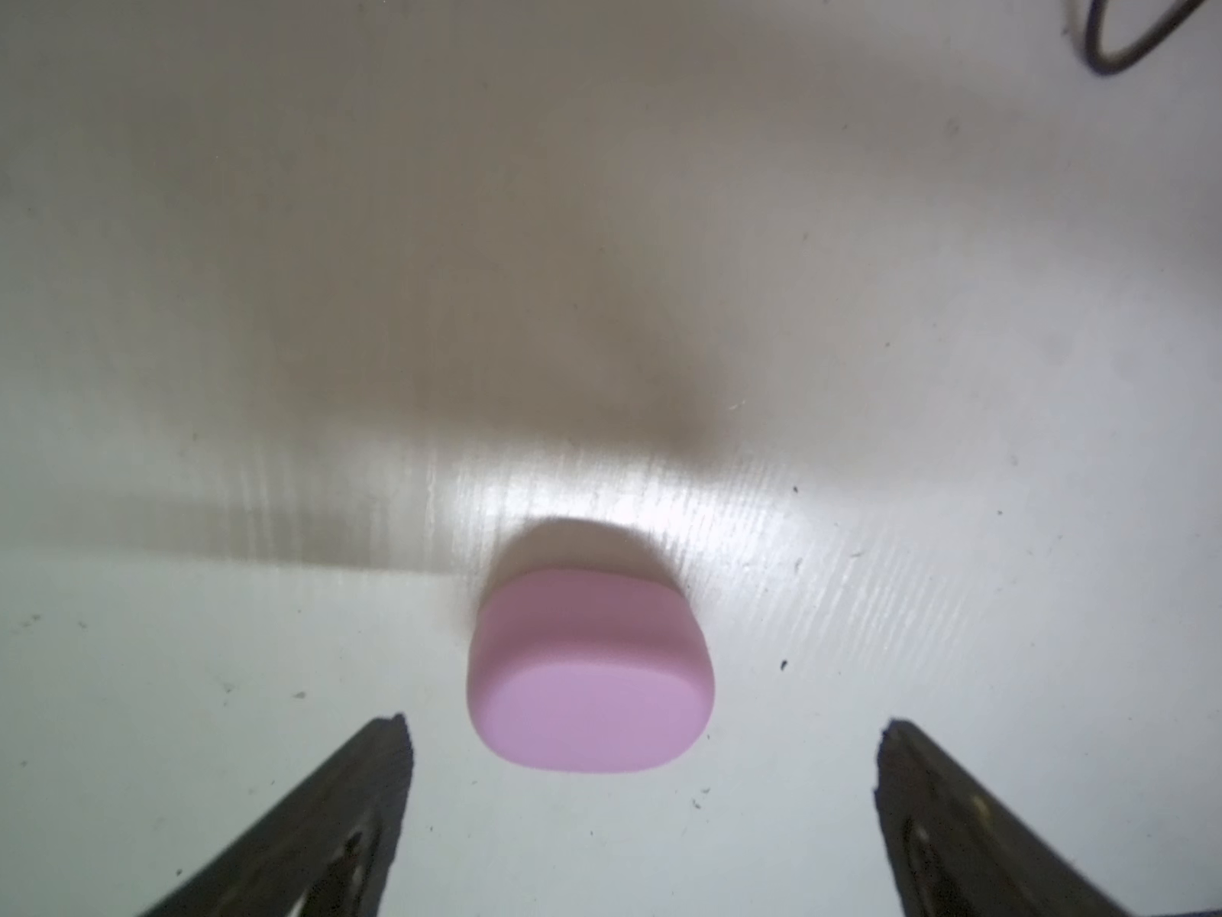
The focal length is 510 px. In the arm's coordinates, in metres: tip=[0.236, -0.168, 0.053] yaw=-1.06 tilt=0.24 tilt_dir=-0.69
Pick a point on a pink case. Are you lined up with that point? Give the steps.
Pink case: at (589, 682)
Spot straight below the gripper: (625, 679)
Gap right in the picture ≈ -0.008 m
Gap up in the picture ≈ 0.000 m
Picture right, in the arm's axes = (cos(yaw), sin(yaw)) = (cos(-1.06), sin(-1.06)) = (0.489, -0.872)
Picture up, in the arm's axes = (-sin(yaw), cos(yaw)) = (0.872, 0.489)
Move = gap right · picture right + gap up · picture up = -0.008 · (0.489, -0.872) + 0.000 · (0.872, 0.489) = (-0.004, 0.007) m
Target = tip + move = (0.236, -0.168) + (-0.004, 0.007) = (0.232, -0.161) m
Distance to move = √((-0.004)² + 0.007²) = 0.008 m
Lined up (within 0.02 m)? 0.008 < 0.02, so yes
